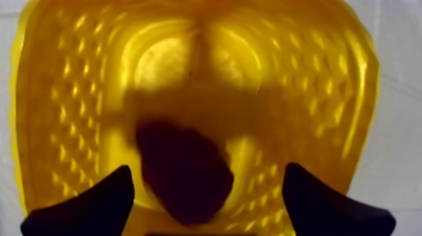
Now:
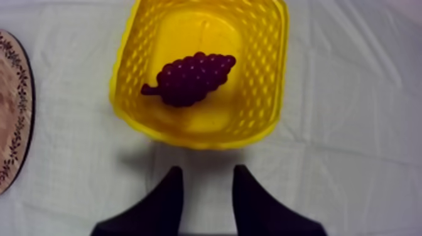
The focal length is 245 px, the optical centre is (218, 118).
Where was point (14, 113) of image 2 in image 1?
out of view
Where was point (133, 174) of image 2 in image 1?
out of view
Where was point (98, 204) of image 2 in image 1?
out of view
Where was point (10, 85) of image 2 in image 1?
out of view
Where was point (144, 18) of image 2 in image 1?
[60, 83]
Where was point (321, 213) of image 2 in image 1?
out of view
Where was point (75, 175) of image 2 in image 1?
out of view
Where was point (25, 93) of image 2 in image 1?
out of view
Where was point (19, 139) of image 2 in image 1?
out of view
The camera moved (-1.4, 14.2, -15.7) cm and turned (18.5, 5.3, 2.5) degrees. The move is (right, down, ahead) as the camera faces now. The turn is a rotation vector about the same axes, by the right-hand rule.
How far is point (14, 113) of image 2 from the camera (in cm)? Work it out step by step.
Same point in image 1: out of view, so can't triangulate
Estimated depth ≈ 27.6 cm
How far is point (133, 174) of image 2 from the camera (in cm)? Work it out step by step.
Same point in image 1: out of view, so can't triangulate
Estimated depth ≈ 31.6 cm
